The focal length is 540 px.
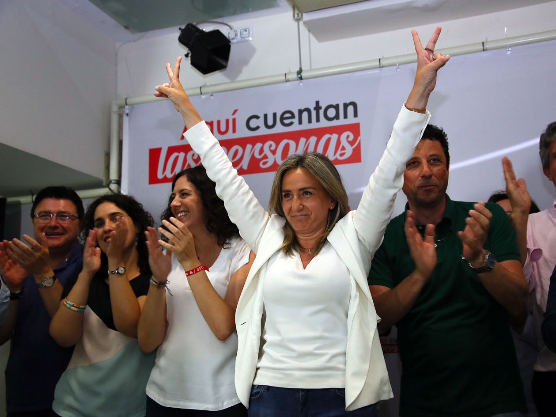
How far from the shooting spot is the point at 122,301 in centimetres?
230

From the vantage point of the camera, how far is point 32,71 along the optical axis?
3.28 metres

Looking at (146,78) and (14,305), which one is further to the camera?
(146,78)

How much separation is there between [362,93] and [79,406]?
2.21m

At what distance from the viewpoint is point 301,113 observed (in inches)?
129

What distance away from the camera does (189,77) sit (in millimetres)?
3793

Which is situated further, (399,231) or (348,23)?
(348,23)

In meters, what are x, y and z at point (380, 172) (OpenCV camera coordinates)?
(0.35, -0.12, 1.83)

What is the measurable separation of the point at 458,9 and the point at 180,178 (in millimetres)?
1917

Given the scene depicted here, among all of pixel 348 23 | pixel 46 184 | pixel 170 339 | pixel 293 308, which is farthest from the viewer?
pixel 46 184

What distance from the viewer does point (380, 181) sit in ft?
6.00

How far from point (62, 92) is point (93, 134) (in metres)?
0.35

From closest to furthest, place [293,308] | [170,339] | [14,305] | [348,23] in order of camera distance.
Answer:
[293,308]
[170,339]
[14,305]
[348,23]

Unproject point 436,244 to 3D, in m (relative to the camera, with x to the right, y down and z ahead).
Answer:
(0.64, 0.15, 2.15)

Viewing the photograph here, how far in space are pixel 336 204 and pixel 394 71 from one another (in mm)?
1381

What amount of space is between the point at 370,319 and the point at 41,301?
5.72 ft

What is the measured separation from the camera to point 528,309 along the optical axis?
2.37 meters

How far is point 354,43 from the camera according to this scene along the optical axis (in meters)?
3.42

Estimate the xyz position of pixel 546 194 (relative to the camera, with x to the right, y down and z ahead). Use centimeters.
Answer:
(144, -8, 283)

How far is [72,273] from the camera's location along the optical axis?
9.02ft

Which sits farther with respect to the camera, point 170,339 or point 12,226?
point 12,226

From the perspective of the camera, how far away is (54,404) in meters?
2.37

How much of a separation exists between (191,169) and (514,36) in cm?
202
